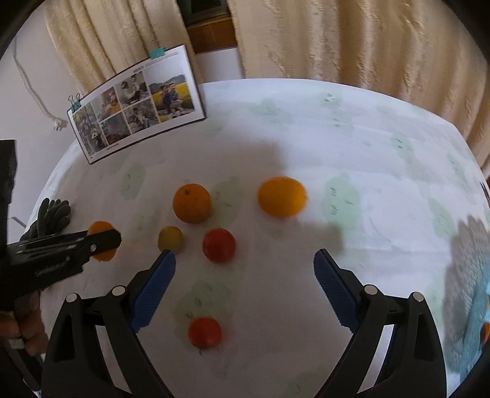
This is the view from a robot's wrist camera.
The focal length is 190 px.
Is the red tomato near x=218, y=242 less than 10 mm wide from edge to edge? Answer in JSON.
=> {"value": false}
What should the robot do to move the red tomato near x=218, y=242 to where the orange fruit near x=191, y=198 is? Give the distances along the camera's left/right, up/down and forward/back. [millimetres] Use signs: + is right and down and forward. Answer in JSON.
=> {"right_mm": -28, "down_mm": -36, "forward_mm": 20}
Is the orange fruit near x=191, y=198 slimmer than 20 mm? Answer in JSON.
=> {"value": false}
